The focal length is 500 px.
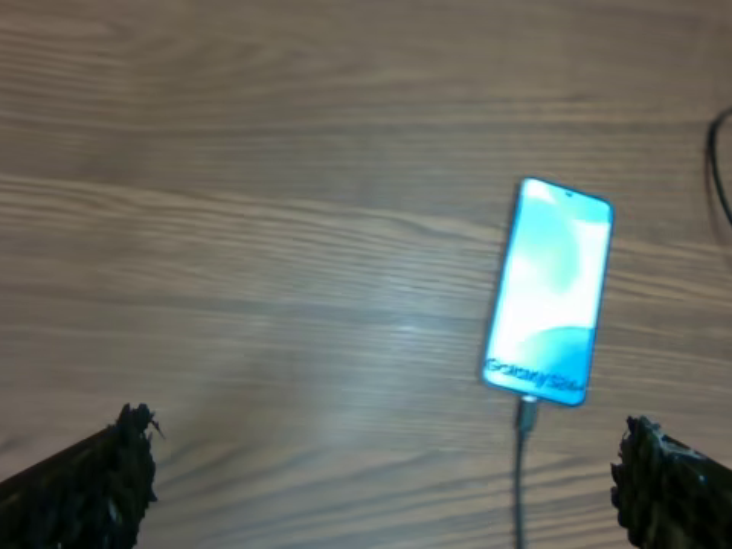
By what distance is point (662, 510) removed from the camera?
8.2cm

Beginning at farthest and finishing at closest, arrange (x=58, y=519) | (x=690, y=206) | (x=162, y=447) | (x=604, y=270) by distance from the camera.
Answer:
(x=690, y=206) > (x=604, y=270) > (x=162, y=447) > (x=58, y=519)

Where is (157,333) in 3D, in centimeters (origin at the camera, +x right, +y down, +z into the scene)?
(-13.3, 3.8, 32.4)

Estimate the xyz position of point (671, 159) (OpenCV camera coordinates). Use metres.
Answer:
(0.253, -0.095, 0.394)

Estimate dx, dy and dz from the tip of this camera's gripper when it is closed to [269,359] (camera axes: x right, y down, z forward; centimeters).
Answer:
(-6.7, 2.1, 23.2)

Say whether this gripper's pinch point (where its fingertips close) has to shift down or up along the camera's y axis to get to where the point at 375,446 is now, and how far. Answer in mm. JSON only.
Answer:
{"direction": "down", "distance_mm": 78}

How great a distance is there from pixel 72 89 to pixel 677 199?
18.26 inches

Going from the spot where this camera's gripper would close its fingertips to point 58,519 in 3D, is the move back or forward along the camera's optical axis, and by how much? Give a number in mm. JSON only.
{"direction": "back", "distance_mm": 23}

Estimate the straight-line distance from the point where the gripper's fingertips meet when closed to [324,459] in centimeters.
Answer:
24.0

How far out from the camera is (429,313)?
1.132 ft

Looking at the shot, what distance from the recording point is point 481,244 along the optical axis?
0.36 meters

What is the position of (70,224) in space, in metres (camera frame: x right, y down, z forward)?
(-0.193, -0.032, 0.333)

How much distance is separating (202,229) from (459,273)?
0.18 metres

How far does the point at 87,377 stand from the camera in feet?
1.03

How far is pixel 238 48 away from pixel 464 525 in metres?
0.37

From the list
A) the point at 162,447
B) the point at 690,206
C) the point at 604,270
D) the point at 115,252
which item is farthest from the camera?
the point at 690,206

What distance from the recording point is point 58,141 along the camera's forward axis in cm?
34.4

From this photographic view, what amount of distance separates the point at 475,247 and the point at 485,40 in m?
0.18

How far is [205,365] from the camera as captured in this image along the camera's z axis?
1.058 ft

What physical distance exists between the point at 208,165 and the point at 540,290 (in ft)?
0.82

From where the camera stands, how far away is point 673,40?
0.42 metres

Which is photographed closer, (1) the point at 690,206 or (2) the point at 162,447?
(2) the point at 162,447

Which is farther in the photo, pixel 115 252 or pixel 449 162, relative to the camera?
pixel 449 162

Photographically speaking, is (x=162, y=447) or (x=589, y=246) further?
(x=589, y=246)

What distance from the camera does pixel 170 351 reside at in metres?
0.32

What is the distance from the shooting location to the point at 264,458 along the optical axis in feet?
1.03

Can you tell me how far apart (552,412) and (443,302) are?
108 mm
